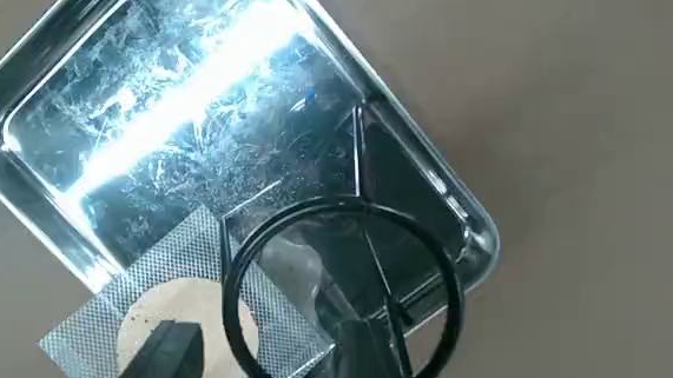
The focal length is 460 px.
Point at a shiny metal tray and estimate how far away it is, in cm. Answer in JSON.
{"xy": [186, 81], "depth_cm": 25.8}
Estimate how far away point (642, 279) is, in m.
0.28
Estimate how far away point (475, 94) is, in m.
0.26
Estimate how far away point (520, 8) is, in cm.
24.4
